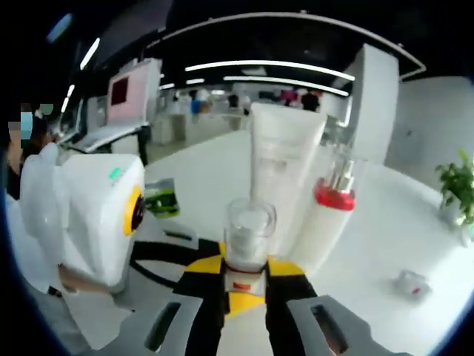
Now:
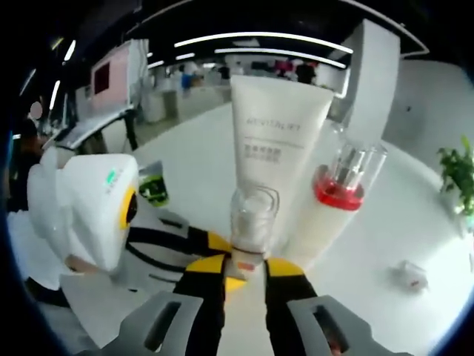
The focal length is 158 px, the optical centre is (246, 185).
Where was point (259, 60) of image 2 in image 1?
[266, 89]
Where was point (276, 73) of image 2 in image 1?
[282, 103]
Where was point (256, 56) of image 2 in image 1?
[263, 85]
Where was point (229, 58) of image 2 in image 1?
[237, 87]
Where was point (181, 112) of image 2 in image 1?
[189, 136]
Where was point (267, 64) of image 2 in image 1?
[273, 94]
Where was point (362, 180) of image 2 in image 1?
[354, 184]
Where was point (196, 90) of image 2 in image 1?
[205, 116]
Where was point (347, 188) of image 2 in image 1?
[342, 191]
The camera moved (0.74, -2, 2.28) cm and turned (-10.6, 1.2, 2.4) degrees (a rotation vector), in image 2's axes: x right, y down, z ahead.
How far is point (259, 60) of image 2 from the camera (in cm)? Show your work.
In image 1: (266, 89)
Lens distortion: too large to triangulate
Depth ≈ 302.1 cm
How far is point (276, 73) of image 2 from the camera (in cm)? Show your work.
In image 1: (282, 103)
Lens distortion: too large to triangulate
Depth ≈ 321.0 cm
